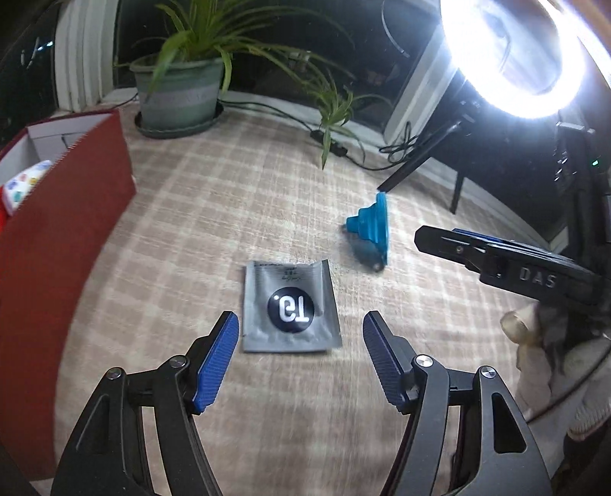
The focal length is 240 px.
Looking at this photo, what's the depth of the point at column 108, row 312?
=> 134 millimetres
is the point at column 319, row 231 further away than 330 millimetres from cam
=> no
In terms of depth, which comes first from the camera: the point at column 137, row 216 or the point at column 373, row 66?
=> the point at column 137, row 216
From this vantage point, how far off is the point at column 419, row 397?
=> 56 millimetres
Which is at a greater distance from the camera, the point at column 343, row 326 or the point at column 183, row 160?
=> the point at column 183, row 160
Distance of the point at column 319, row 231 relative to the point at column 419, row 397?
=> 196 millimetres
